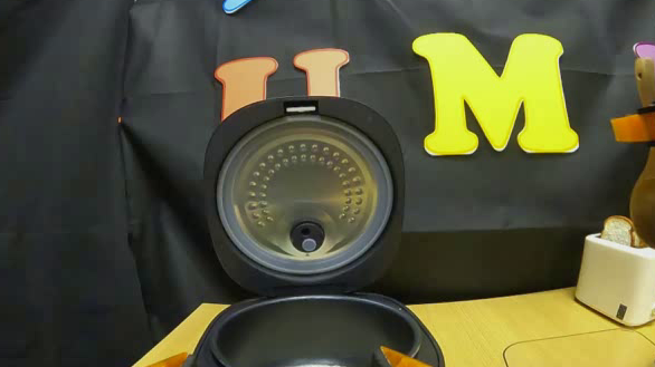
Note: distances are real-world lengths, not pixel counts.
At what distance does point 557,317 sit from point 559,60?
0.567 metres

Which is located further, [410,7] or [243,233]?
[410,7]

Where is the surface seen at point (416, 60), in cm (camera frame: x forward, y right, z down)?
(66.9, 18.4, -28.5)

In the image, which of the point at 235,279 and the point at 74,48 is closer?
the point at 235,279

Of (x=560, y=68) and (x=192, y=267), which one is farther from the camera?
(x=192, y=267)

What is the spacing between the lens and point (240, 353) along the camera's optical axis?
11.85 inches

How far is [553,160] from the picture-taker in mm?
604

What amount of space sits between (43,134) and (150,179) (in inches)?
11.83

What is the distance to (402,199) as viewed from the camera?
1.263 ft

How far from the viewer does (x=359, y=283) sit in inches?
16.03

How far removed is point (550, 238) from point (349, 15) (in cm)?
69.1

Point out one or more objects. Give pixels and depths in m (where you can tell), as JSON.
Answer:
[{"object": "toaster", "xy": [625, 278]}, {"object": "table", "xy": [474, 336], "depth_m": 0.500}]

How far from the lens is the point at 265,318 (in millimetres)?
342

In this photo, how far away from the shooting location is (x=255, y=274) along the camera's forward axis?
392 mm

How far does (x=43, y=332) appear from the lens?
545 millimetres

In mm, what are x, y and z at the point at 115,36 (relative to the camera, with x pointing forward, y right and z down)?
(763, -558, -474)

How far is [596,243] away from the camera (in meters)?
0.530

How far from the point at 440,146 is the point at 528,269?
352mm
